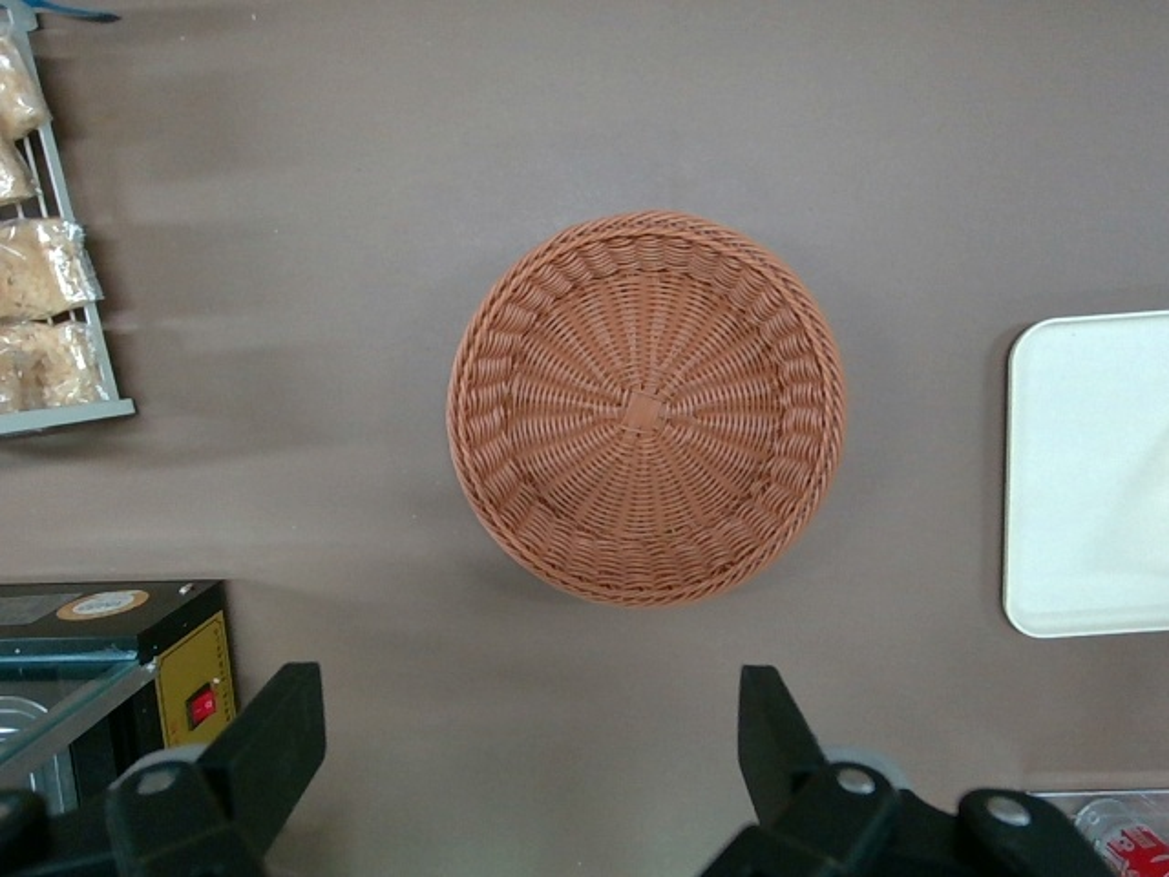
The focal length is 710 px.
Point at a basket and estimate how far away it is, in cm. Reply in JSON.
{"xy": [647, 397], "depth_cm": 56.4}
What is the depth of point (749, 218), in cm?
55.2
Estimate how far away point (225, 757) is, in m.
0.113
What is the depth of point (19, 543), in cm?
60.9
